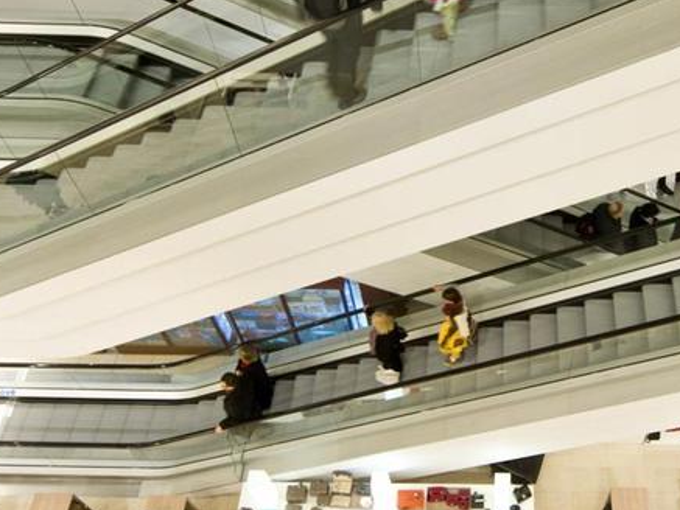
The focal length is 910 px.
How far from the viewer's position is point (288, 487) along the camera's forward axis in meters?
9.51

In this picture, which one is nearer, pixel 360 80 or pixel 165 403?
pixel 360 80

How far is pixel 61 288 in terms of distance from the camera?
7.26 m

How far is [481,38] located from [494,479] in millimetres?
5534

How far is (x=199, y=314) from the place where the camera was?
728 centimetres

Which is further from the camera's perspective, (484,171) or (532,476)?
(532,476)

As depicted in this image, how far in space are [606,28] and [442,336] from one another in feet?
12.3

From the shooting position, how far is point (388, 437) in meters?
8.67

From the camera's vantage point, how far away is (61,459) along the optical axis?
10604 mm

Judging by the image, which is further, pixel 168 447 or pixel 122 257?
pixel 168 447

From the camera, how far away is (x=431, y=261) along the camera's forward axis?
8375 millimetres

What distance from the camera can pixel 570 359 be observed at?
302 inches

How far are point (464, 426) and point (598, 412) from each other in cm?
125

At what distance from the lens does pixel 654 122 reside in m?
5.04

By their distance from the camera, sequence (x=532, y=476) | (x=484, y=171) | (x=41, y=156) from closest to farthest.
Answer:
(x=484, y=171) < (x=41, y=156) < (x=532, y=476)

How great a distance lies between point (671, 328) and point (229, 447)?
15.3ft

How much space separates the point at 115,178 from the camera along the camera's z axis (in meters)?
6.81

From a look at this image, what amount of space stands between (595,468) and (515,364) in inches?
102

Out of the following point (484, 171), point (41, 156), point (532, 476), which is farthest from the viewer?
point (532, 476)

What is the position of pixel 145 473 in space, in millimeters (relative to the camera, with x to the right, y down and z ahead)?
(-1928, 2247, 10553)

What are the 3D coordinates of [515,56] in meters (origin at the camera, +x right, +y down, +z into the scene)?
(1.02, -1.15, 5.10)

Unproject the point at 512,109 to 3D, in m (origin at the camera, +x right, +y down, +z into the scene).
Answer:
(0.98, -0.82, 5.01)

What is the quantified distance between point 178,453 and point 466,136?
6.06m
